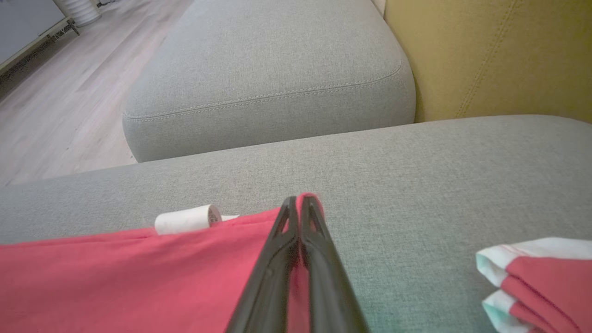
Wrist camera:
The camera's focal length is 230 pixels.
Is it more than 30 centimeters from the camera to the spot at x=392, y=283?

Nope

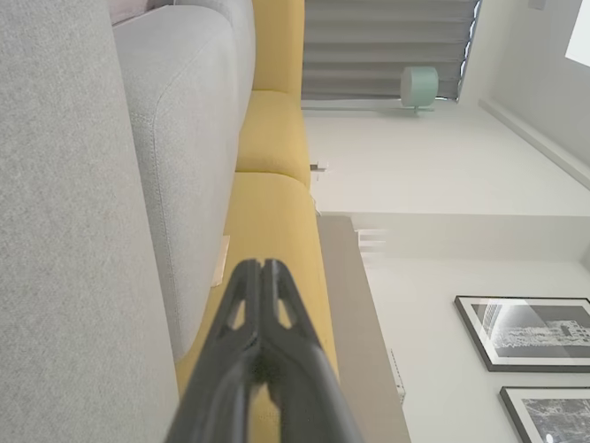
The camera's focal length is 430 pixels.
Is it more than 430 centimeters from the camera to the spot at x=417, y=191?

Nope

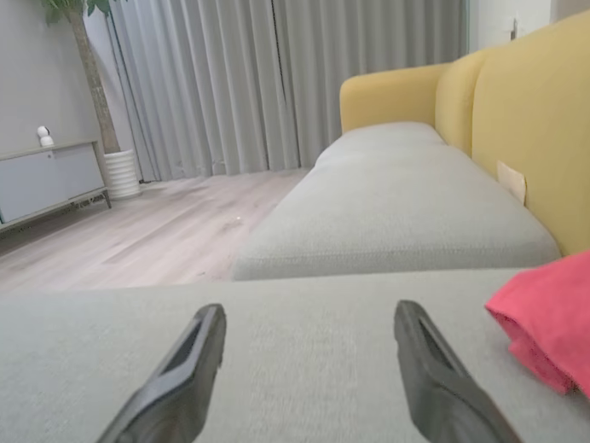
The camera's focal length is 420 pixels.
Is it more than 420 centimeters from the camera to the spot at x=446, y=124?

Nope

